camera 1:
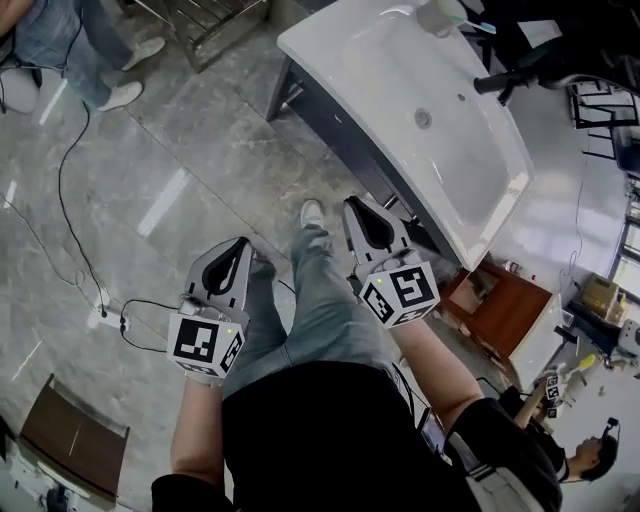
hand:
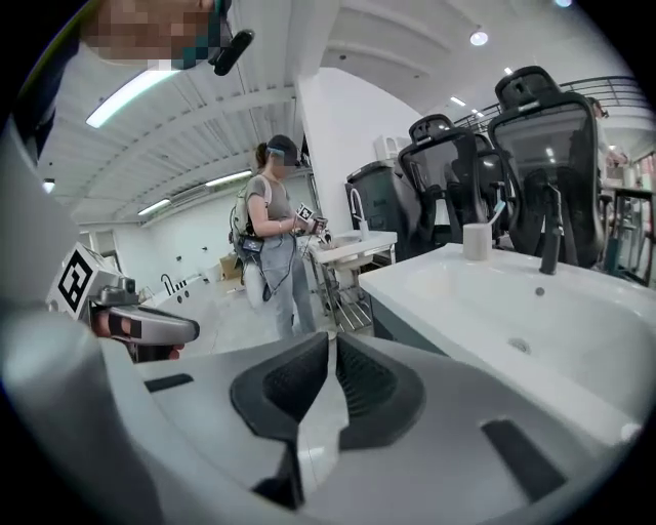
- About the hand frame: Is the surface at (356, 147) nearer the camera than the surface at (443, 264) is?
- No.
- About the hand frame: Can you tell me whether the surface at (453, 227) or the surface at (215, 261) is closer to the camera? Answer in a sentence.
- Checking the surface at (453, 227) against the surface at (215, 261), the one with less depth is the surface at (453, 227).
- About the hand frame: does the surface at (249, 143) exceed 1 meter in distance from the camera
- Yes.
